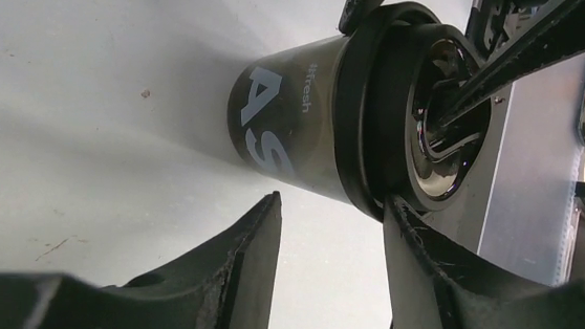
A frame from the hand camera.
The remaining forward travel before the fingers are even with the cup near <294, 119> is 3 centimeters.
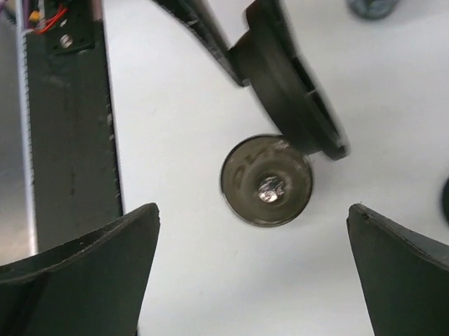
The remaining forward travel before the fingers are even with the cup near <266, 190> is 10 centimeters.
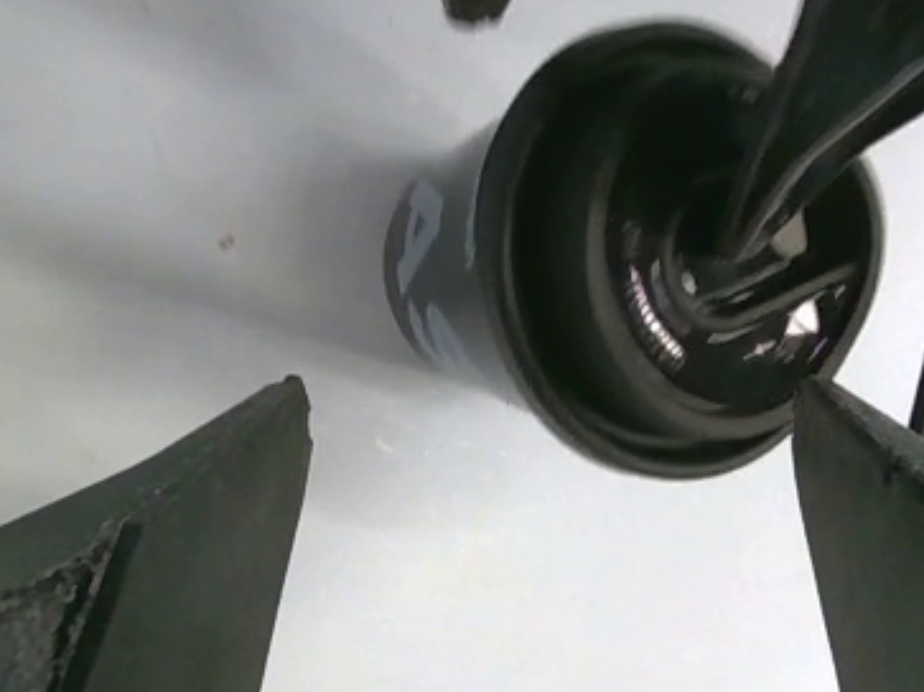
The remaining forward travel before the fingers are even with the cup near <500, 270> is 3 centimeters.
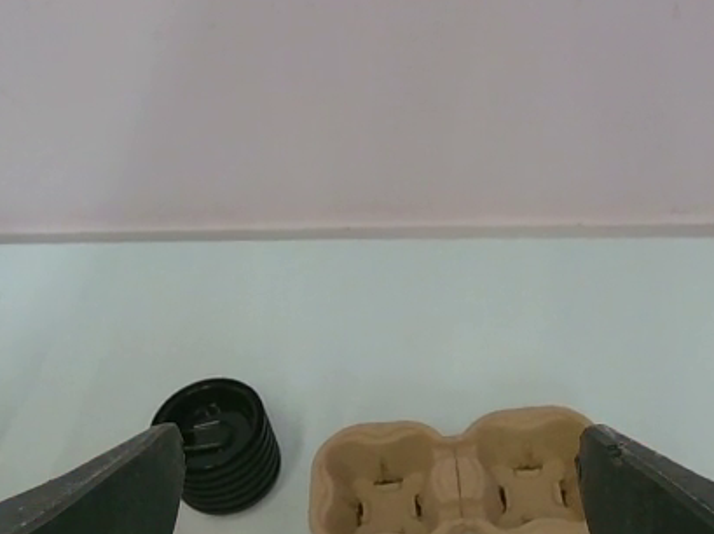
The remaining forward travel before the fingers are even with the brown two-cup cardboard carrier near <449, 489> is 15 centimeters.
